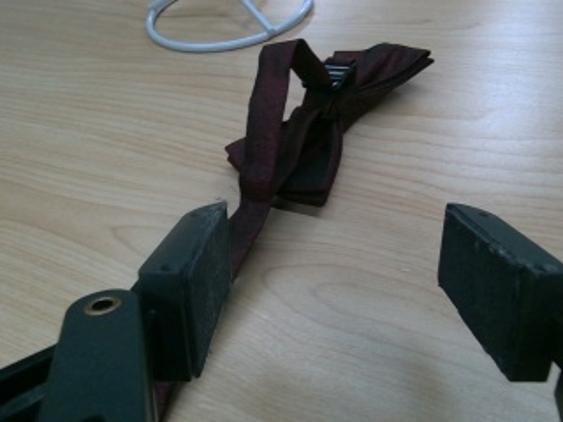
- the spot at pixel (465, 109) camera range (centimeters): 20
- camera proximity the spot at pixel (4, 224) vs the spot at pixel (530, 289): spot at pixel (530, 289)
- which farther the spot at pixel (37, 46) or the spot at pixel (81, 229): spot at pixel (37, 46)
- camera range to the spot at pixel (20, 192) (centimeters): 20
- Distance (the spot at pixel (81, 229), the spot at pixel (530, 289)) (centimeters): 18
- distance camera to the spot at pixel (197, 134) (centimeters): 21
